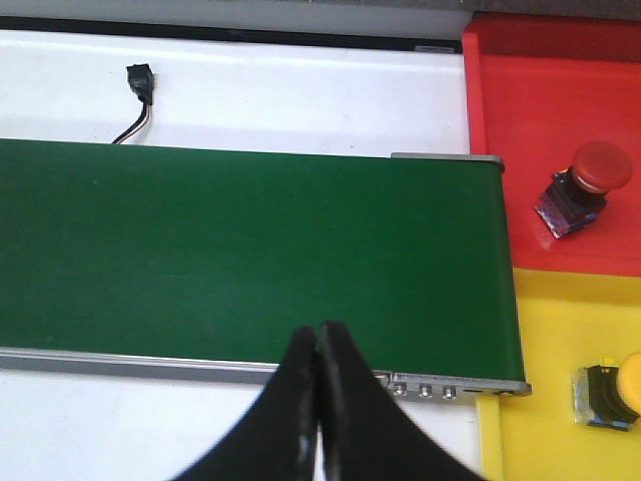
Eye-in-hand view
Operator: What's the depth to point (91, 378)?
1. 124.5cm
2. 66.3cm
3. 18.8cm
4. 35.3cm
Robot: 4. 35.3cm
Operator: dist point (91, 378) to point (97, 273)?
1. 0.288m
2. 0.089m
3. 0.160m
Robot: 2. 0.089m
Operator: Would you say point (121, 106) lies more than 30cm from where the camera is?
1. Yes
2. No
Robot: 1. Yes
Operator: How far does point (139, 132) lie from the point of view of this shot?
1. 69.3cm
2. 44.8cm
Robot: 2. 44.8cm
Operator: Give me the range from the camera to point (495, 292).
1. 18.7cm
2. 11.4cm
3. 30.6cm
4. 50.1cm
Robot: 3. 30.6cm
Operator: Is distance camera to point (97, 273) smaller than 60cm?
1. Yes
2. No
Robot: 1. Yes
